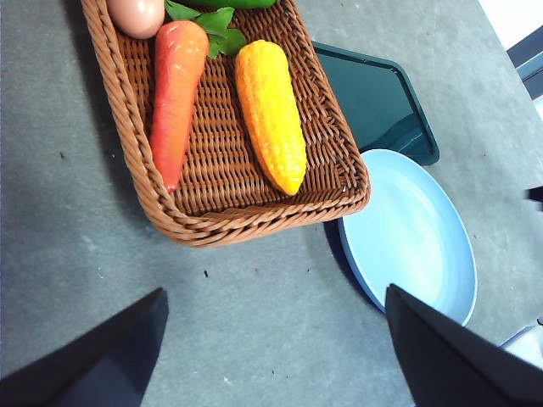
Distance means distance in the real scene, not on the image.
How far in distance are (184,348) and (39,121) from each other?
0.18m

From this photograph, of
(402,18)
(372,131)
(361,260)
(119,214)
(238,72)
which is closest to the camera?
(119,214)

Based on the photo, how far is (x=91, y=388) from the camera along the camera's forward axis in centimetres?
8.1

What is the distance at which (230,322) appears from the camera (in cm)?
28.0

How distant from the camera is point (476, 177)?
1.952 feet

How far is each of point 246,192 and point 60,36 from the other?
0.18 m

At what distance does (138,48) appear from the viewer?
0.31 metres

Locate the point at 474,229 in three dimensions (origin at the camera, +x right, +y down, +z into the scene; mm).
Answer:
(270, 35, 532)

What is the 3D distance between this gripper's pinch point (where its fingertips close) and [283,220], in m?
0.14

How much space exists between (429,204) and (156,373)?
1.203ft

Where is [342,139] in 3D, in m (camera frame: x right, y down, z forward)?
(0.057, -0.057, 0.339)

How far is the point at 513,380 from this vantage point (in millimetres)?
71

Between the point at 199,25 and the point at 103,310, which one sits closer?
the point at 103,310

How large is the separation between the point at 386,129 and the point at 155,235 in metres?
0.34

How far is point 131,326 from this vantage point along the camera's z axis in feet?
0.32

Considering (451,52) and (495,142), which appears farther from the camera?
(451,52)

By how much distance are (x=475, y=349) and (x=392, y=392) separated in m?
0.30

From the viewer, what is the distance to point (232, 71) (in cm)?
36.7

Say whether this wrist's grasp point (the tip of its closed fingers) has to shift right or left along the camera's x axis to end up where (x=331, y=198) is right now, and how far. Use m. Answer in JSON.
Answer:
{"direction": "right", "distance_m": 0.043}

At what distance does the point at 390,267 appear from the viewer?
1.304ft

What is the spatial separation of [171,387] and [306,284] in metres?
0.14

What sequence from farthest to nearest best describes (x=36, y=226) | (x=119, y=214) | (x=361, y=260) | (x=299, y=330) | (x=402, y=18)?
1. (x=402, y=18)
2. (x=361, y=260)
3. (x=299, y=330)
4. (x=119, y=214)
5. (x=36, y=226)

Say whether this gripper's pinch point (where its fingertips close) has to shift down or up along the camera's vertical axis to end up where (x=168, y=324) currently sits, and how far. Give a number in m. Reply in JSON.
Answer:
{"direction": "down", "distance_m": 0.050}

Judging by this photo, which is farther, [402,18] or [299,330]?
[402,18]

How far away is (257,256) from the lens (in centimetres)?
31.5

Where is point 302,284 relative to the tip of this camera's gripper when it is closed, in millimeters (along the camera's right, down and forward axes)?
(20, 39, 207)

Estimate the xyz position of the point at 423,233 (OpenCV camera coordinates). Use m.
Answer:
(0.173, 0.035, 0.458)
